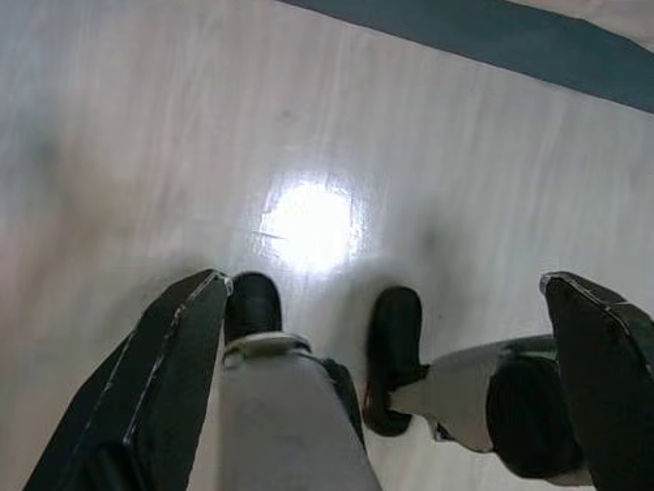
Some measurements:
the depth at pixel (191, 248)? I'd say 24.8 inches.
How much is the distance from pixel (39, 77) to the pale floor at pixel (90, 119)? I'd say 2.6 inches.
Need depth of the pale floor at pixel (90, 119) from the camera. I'd say 23.1 inches.
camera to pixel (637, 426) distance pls The depth is 3.0 inches.
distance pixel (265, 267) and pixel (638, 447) 23.3 inches or so.
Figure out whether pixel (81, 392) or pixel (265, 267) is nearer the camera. Pixel (81, 392), it seems.
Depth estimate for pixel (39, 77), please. The camera is 22.6 inches from pixel (39, 77).
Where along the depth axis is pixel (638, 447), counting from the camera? Maybe 2.9 inches.
